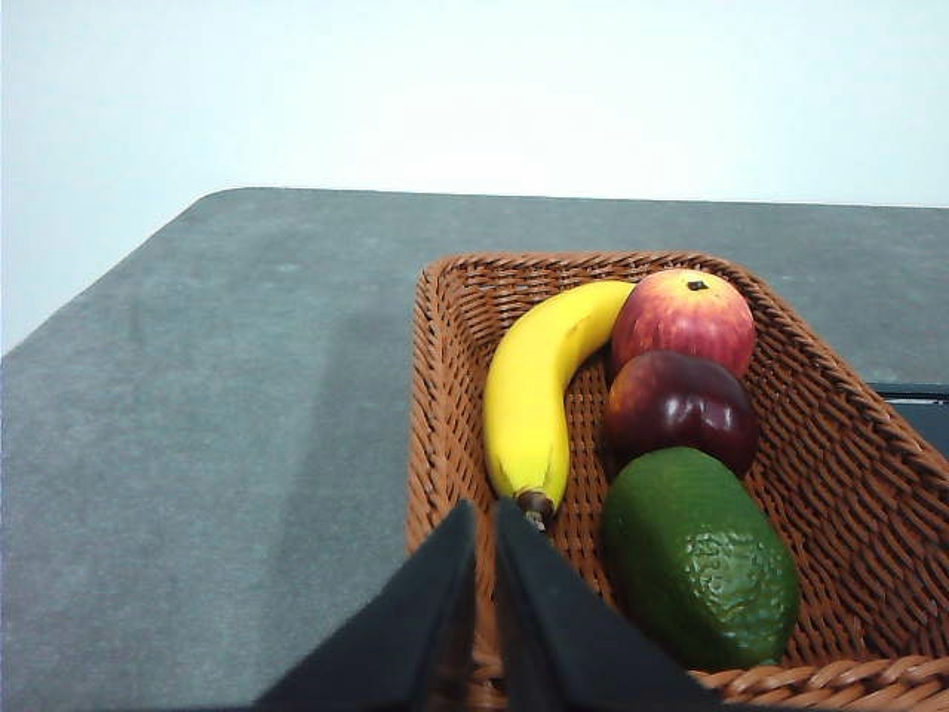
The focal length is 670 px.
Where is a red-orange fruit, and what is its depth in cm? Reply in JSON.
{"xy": [687, 319], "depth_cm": 32.4}
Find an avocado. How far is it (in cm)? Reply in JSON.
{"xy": [696, 556], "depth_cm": 21.4}
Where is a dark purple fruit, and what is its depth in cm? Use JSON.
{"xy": [684, 407], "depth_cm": 27.9}
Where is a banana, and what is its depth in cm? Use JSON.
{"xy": [537, 395], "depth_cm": 29.8}
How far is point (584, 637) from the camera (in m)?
0.08
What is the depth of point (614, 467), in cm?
32.3
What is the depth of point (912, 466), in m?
0.25
